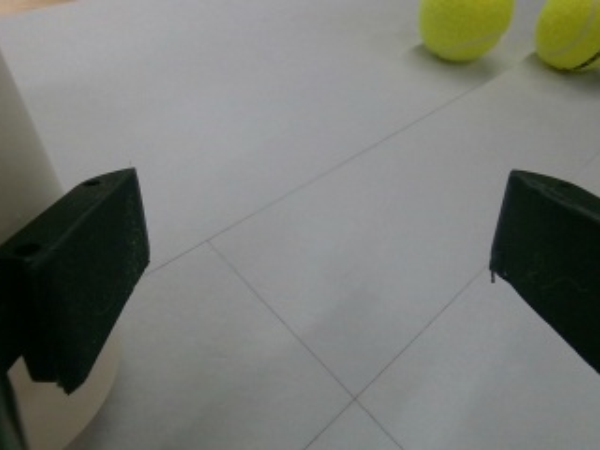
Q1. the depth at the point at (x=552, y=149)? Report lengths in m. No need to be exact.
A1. Approx. 0.26 meters.

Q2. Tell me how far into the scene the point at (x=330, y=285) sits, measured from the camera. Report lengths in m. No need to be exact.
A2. Approx. 0.17 meters.

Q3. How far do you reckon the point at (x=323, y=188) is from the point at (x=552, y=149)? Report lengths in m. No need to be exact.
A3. Approx. 0.16 meters.

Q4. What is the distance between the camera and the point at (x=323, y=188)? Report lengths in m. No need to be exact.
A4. Approx. 0.21 meters.

